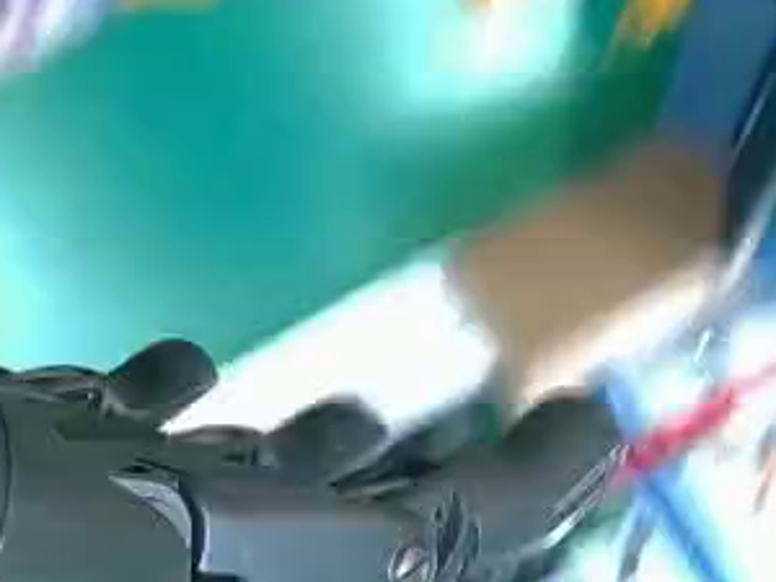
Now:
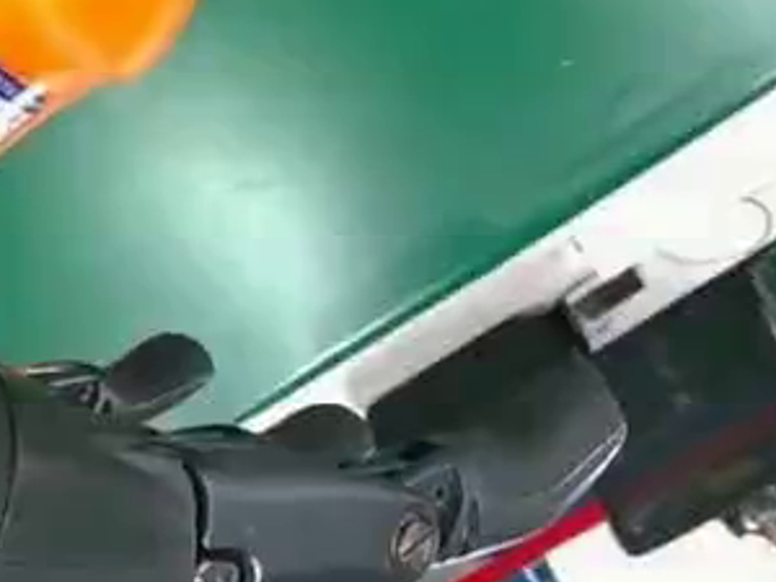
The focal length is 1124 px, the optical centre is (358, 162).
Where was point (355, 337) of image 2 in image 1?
out of view
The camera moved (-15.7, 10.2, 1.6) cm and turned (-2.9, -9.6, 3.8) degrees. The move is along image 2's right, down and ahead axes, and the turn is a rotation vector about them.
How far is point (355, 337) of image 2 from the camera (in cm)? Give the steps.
Match in image 1: out of view, so can't triangulate
Estimated depth ≈ 75.4 cm
